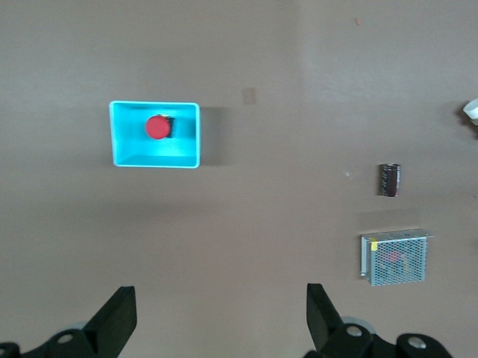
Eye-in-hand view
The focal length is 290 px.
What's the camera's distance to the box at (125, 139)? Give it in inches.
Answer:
20.4 in or so.
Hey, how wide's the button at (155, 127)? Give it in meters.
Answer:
Probably around 0.040 m.
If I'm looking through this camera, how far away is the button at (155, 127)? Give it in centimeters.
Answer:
About 46.9 cm from the camera.
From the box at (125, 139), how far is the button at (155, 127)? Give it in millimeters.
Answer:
Somewhere around 87 mm.
